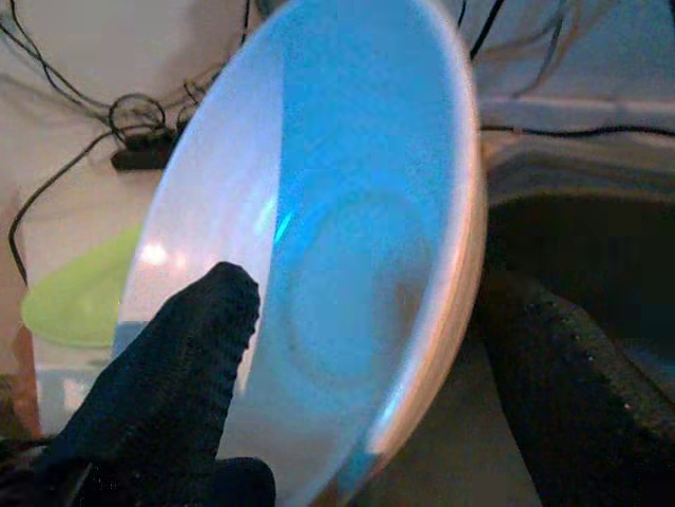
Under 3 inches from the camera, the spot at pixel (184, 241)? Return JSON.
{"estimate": false}
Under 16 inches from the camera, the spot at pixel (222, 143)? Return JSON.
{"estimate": true}
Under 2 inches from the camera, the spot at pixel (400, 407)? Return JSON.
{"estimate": false}
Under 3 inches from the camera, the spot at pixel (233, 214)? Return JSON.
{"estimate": false}
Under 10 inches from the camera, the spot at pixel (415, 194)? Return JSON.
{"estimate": true}
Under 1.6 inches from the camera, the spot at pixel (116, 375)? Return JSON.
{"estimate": false}
